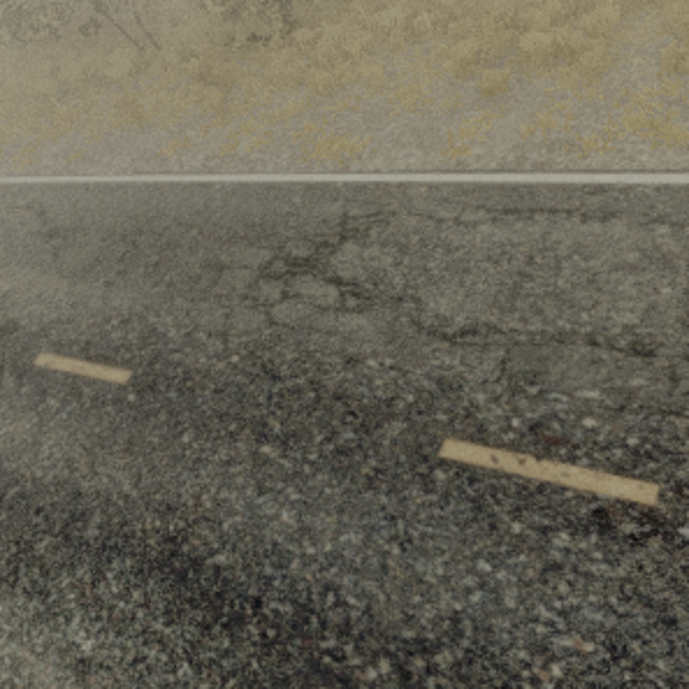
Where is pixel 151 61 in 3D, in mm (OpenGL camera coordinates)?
(-4202, 6200, -15322)

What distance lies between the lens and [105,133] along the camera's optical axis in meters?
13.9

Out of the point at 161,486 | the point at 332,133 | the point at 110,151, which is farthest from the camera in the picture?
the point at 110,151

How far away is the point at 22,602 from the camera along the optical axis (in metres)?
7.65

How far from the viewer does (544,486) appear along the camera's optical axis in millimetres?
6288

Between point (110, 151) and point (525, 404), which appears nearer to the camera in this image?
point (525, 404)

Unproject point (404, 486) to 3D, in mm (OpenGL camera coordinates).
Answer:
(516, -1183, -6758)

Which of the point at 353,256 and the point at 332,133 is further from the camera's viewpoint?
the point at 332,133

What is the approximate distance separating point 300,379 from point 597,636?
3654mm

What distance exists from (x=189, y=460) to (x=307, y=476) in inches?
55.8

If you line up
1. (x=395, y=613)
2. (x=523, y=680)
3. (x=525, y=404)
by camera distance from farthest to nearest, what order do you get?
(x=525, y=404), (x=395, y=613), (x=523, y=680)

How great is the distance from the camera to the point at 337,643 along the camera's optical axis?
6215 millimetres

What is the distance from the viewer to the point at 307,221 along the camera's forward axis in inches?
379

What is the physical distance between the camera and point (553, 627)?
5.68 meters

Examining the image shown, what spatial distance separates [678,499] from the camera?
584cm

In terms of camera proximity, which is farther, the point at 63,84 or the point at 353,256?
the point at 63,84

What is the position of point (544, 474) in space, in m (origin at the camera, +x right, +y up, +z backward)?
(1.62, -1.01, -6.34)

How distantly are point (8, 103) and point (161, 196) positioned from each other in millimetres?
7493

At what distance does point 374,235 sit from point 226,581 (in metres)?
4.22

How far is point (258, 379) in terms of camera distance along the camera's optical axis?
8151mm

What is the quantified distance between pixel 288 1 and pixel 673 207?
9.06 meters

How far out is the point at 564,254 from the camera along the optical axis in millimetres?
7692

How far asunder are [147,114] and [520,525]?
1069cm
